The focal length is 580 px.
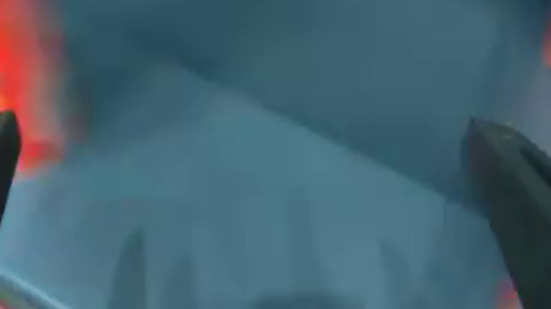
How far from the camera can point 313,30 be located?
1.065ft

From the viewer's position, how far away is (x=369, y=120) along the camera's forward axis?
0.988 ft

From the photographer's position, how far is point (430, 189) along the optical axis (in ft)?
0.92

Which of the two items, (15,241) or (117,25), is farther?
(117,25)

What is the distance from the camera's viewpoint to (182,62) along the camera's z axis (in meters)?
0.30

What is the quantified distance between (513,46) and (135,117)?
212 millimetres

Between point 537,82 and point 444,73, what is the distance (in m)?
0.05

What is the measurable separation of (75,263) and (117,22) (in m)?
0.14

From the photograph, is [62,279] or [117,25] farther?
[117,25]

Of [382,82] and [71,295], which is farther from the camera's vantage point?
[382,82]

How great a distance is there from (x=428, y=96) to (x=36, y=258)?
0.692 feet

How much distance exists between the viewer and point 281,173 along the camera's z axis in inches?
10.90

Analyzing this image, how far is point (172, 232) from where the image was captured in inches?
10.00

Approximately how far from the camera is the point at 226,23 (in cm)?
31.9

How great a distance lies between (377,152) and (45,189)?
16.0 centimetres

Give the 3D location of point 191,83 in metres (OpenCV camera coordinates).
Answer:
(-0.044, -0.037, 0.295)

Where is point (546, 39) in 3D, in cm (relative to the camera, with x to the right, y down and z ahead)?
(14.8, -6.4, 33.8)

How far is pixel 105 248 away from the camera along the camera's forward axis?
0.803ft

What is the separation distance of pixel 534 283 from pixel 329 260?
0.16 m

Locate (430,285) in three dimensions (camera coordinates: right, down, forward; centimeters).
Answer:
(6.5, 5.6, 25.8)

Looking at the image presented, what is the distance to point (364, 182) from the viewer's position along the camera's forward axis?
279mm
